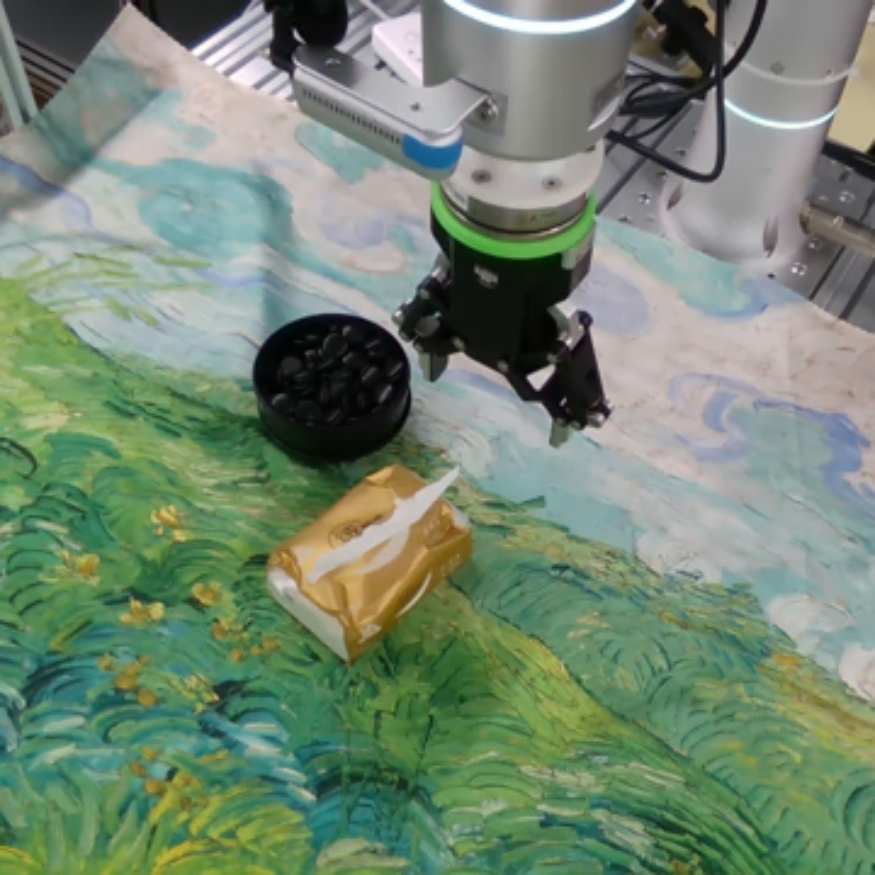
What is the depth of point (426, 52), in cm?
50.7
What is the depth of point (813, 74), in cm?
97.4
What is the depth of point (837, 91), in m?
1.009
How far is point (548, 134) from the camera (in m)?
0.508
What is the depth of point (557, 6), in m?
0.454
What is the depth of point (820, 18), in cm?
93.1
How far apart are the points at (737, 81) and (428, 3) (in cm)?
56.1
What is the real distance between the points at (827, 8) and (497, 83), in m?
0.542
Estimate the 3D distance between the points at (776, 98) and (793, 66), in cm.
3.5
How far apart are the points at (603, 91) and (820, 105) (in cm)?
56.3
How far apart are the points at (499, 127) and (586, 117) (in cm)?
4.1
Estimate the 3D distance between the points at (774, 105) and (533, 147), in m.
0.553
